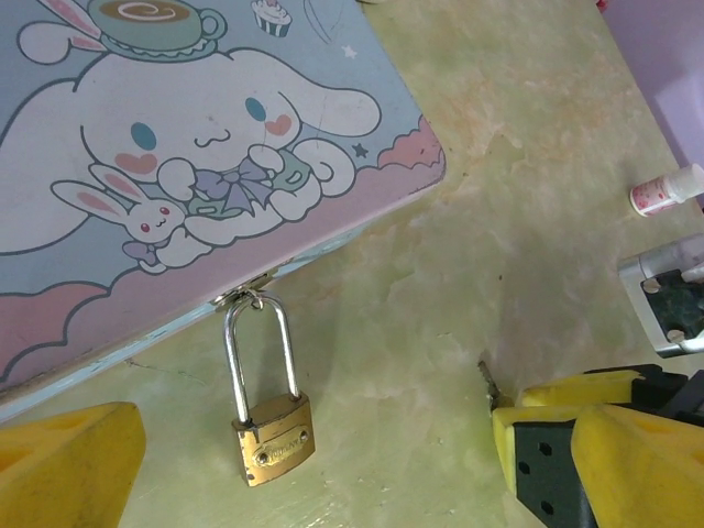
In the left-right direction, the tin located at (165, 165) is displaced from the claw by 51 mm to the left.
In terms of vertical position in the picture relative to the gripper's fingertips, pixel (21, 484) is further down.
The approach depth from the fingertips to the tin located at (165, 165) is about 42 mm.
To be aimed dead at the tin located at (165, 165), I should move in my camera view up.
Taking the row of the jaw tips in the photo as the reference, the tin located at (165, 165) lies above it.
